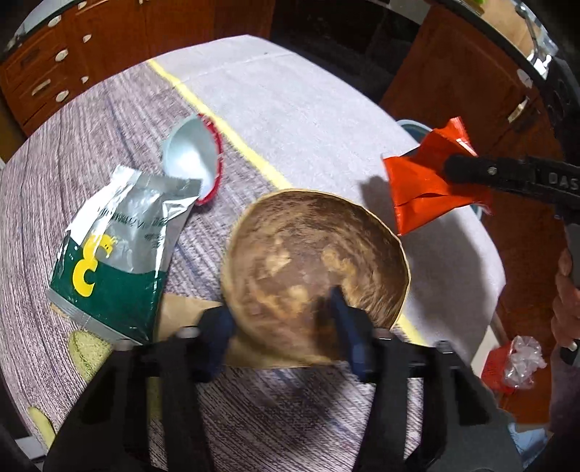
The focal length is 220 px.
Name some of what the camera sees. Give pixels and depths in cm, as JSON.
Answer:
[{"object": "brown stained paper bowl", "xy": [308, 255], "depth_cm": 14.5}, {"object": "small red-rimmed cup", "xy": [194, 156], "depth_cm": 14.9}]

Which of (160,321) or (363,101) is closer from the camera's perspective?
(160,321)

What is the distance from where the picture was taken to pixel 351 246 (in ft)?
0.470

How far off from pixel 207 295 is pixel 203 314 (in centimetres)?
3.7

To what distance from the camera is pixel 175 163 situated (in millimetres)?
152

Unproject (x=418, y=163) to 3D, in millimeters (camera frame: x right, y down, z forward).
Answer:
(100, -54, 139)

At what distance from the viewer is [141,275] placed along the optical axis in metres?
0.114

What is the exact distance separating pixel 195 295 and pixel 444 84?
0.750 m

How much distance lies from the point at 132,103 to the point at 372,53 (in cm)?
70.9

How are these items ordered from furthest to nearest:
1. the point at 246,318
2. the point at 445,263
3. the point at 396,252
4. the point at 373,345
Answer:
1. the point at 445,263
2. the point at 396,252
3. the point at 246,318
4. the point at 373,345

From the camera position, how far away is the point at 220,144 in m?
0.136

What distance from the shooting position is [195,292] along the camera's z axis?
0.129m

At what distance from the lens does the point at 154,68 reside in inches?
8.85

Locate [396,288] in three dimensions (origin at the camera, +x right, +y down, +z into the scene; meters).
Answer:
(0.068, 0.031, 0.120)

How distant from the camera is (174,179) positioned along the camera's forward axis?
0.147m

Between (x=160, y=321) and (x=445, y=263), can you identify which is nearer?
(x=160, y=321)

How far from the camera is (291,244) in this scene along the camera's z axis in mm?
144
